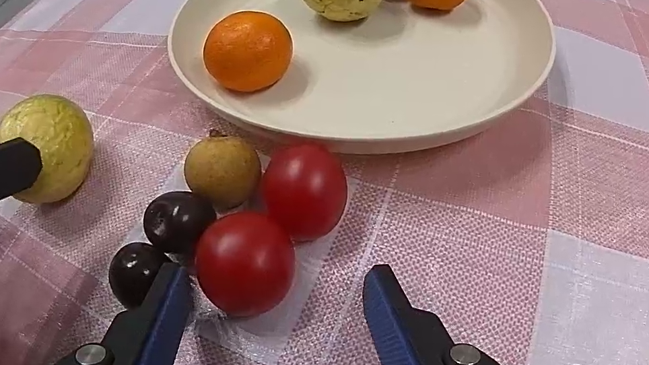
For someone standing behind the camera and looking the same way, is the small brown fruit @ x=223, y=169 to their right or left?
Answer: left
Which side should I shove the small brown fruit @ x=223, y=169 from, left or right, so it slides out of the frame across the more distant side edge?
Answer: left
